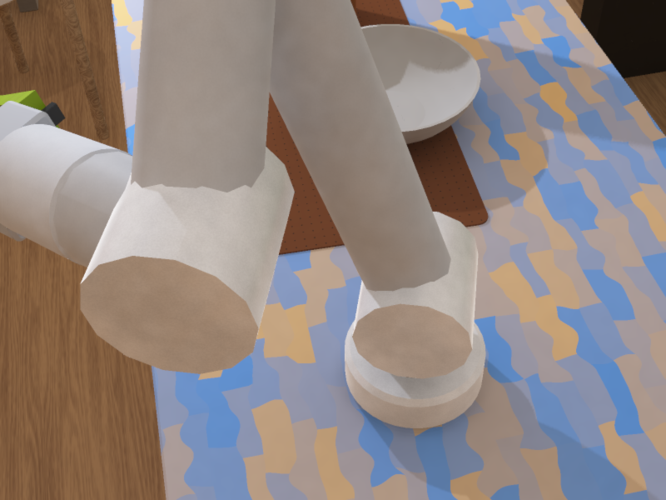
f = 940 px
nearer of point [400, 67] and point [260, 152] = point [260, 152]
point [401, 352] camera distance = 25in
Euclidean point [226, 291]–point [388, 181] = 7in
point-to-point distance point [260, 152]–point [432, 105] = 21in
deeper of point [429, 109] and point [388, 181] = point [429, 109]
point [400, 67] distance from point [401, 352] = 16in
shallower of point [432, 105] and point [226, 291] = point [226, 291]
